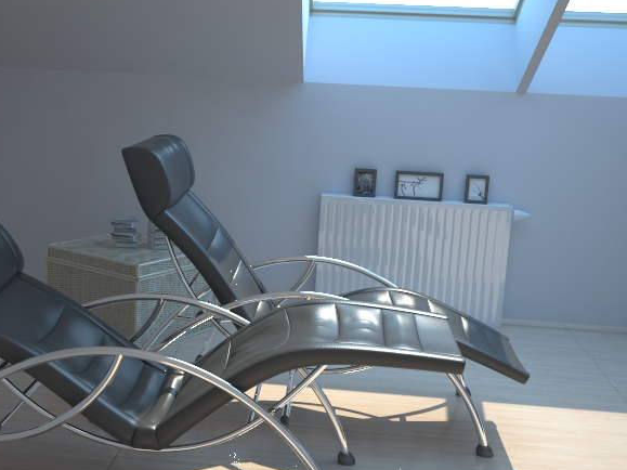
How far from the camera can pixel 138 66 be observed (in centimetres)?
609

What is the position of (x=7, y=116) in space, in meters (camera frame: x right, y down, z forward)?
(-2.04, -0.79, 6.27)

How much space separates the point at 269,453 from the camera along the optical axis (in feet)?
13.4

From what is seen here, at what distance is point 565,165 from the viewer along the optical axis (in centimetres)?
622

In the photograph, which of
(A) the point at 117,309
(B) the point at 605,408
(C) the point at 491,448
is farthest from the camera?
(A) the point at 117,309

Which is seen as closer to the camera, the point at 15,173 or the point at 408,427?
the point at 408,427

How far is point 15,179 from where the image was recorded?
6.34 meters

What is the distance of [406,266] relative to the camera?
20.5 feet

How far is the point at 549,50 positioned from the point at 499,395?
2.40 meters

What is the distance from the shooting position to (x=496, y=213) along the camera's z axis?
6.16m

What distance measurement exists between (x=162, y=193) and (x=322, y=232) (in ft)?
7.29

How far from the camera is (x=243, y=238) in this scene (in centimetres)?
637

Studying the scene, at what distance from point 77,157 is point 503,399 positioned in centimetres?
316

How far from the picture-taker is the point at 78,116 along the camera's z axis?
20.5 ft

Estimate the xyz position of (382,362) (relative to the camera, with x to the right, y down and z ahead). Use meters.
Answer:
(0.23, 0.42, 3.23)

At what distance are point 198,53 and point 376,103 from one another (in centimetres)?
118

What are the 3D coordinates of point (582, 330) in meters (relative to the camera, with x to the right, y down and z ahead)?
(1.73, 0.62, 6.39)

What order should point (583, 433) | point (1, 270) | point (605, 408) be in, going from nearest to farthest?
point (1, 270)
point (583, 433)
point (605, 408)

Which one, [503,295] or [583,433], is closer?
[583,433]

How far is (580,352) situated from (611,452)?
1553mm

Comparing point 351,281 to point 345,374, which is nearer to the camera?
point 345,374

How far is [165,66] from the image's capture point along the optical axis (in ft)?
19.9

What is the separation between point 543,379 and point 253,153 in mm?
2292
